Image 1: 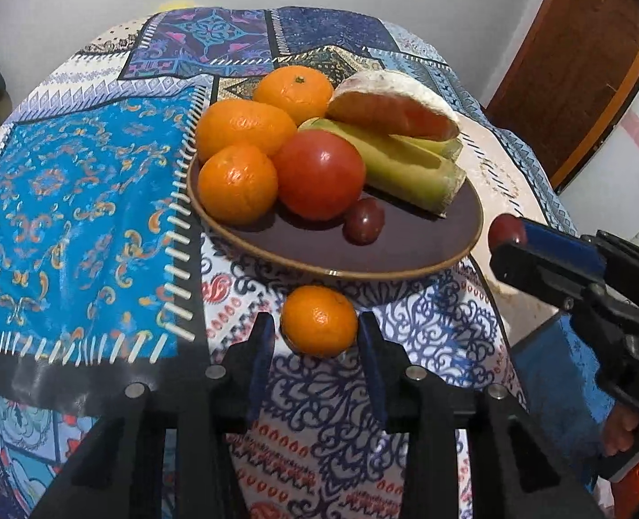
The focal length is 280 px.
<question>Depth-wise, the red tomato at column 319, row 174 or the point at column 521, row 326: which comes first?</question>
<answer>the red tomato at column 319, row 174</answer>
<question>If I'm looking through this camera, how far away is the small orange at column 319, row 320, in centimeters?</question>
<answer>roughly 10.6 centimetres</answer>
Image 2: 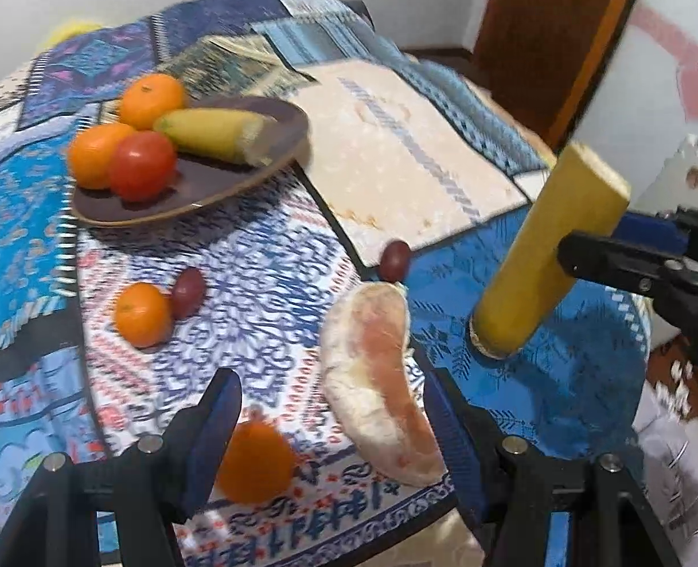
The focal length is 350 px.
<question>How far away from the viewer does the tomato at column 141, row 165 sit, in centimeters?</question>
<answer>roughly 18.4 centimetres</answer>
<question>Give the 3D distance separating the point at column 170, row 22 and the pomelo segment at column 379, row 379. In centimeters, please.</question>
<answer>roughly 60.6 centimetres</answer>
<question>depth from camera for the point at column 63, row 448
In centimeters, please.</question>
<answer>roughly 12.4 centimetres</answer>
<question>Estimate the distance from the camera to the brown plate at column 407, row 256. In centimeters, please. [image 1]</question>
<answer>roughly 13.7 centimetres</answer>
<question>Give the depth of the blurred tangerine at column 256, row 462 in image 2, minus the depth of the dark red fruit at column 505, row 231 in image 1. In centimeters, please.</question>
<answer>2.7 centimetres</answer>
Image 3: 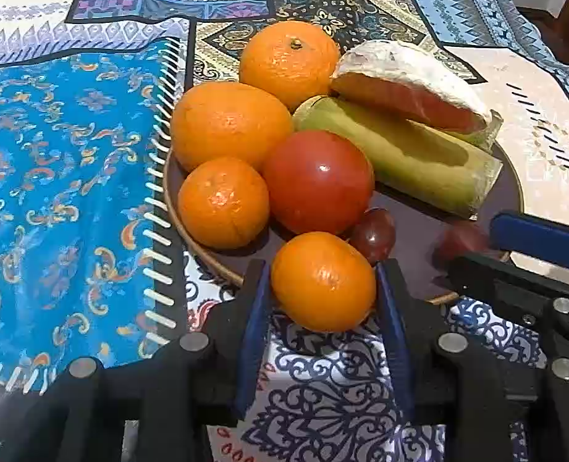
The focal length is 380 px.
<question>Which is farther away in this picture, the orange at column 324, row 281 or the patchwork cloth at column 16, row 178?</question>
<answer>the patchwork cloth</answer>
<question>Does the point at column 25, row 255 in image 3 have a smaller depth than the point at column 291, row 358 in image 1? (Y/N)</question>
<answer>N</answer>
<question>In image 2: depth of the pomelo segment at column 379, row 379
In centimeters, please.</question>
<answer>roughly 15.8 centimetres</answer>
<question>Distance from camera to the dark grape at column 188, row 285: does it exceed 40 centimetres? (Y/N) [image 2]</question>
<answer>N</answer>
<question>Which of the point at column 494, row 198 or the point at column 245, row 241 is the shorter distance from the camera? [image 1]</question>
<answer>the point at column 245, row 241</answer>
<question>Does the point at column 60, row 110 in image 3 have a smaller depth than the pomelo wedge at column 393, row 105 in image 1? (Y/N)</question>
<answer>N</answer>
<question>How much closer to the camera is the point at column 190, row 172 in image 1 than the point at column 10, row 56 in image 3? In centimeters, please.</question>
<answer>9.9 centimetres</answer>
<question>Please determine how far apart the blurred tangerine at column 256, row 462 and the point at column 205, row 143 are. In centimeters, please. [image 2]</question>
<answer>roughly 20.4 centimetres</answer>
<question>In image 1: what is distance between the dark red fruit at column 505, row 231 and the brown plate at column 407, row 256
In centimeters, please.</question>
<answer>roughly 5.2 centimetres</answer>
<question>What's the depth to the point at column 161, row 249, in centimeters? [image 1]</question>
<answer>roughly 12.6 centimetres</answer>
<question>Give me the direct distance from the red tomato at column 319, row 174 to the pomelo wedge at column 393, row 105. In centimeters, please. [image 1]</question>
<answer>roughly 5.9 centimetres</answer>
